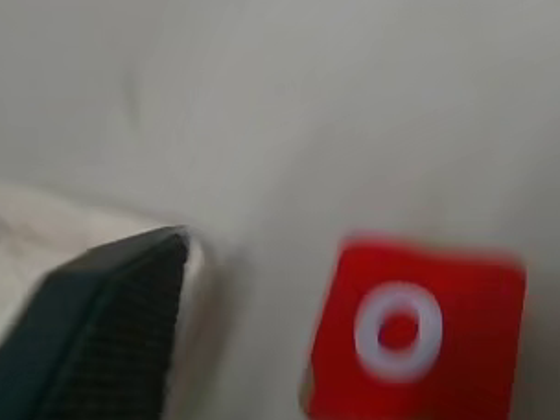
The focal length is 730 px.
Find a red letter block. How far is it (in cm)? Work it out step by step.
Location: (420, 325)
Edges: (318, 331), (515, 360)
Size in pixels = √((515 − 318)² + (360 − 331)²) = 199 px
Real size ≈ 3.1 cm
Distance from the camera = focal length × real size / size in pixels = 730 × 3.1 / 199 = 11.4 cm
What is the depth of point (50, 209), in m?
0.138
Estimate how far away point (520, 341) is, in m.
0.116
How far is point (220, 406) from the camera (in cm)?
11.6
